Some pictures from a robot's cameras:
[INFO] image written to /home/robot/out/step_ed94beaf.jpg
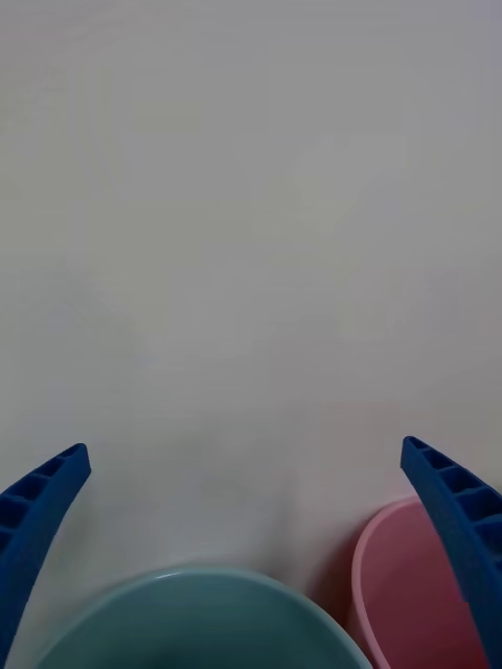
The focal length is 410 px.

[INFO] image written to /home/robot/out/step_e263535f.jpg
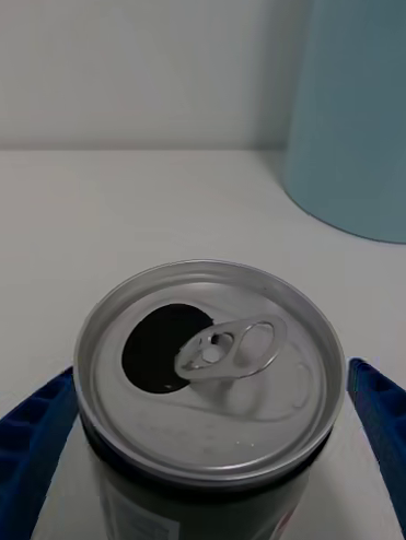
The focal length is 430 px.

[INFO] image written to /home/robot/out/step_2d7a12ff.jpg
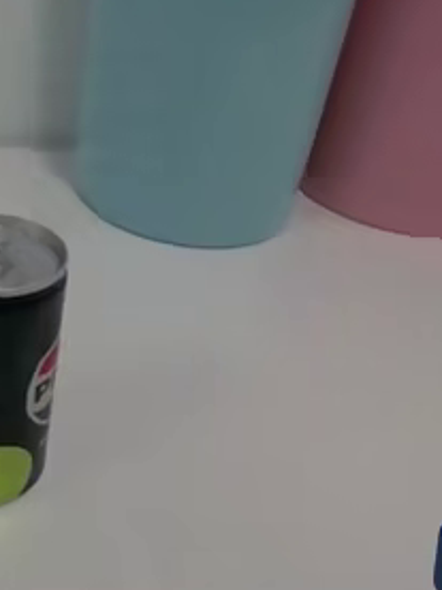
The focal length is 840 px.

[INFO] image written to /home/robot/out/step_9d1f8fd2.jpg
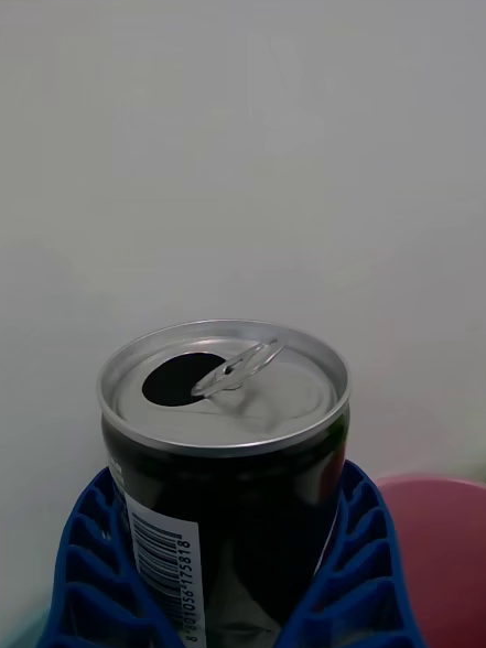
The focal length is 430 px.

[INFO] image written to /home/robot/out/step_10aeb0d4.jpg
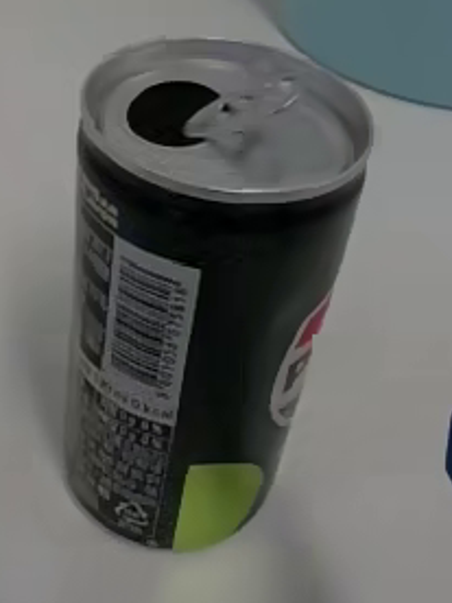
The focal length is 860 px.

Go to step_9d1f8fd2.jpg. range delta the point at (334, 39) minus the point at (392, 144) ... -3 centimetres
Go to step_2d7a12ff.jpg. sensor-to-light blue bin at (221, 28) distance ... 45 centimetres
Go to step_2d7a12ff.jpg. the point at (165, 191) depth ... 50 centimetres
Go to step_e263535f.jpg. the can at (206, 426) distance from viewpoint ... 8 centimetres
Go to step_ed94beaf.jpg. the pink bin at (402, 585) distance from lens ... 29 centimetres
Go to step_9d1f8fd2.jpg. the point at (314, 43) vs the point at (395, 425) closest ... The point at (314, 43)
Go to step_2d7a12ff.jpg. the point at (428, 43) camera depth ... 53 centimetres
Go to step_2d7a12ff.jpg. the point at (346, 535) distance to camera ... 34 centimetres
